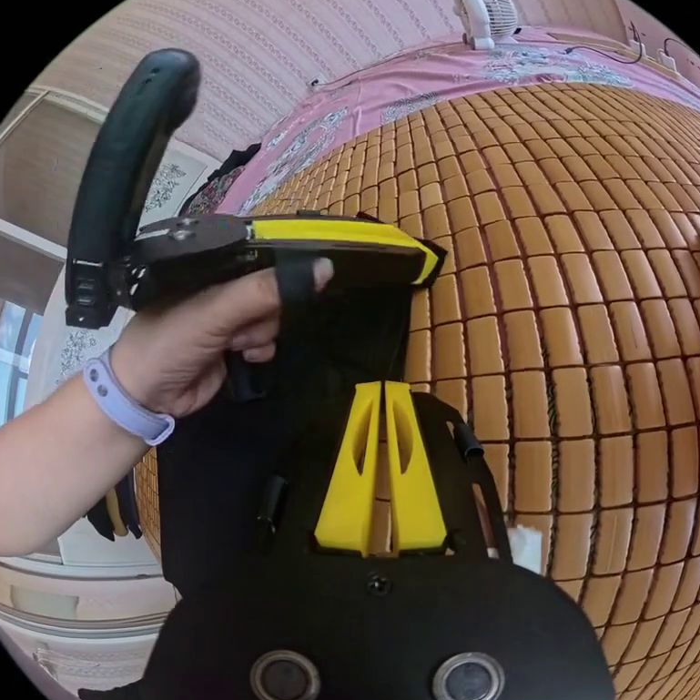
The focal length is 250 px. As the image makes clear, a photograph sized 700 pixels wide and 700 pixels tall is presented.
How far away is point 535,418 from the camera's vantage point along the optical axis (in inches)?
5.21

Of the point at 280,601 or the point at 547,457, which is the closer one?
the point at 280,601

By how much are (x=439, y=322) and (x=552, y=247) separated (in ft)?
0.39

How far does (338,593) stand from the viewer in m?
0.04

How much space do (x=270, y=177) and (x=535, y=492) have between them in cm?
90.9

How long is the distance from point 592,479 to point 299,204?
1.811 ft

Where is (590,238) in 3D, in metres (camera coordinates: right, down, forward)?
(0.193, -0.102, 0.141)

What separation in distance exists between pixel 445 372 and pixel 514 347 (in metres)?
0.06

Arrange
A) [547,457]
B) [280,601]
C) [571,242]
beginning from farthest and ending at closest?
[571,242] → [547,457] → [280,601]

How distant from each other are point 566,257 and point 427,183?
188 mm

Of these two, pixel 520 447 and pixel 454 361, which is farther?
pixel 454 361

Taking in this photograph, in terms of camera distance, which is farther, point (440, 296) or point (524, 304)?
point (440, 296)

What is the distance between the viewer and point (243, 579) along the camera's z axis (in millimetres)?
40

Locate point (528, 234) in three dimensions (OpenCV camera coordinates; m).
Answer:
(0.149, -0.106, 0.175)

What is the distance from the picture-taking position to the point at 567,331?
0.14 m

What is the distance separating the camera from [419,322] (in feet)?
0.70

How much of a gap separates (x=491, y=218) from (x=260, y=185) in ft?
2.51

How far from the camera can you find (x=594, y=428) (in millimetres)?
106

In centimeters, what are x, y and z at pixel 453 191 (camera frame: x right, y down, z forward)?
(10.7, -17.7, 23.9)

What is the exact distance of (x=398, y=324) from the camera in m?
0.22

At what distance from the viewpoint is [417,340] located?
0.683 feet

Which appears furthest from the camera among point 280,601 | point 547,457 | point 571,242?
point 571,242

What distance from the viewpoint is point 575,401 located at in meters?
0.12
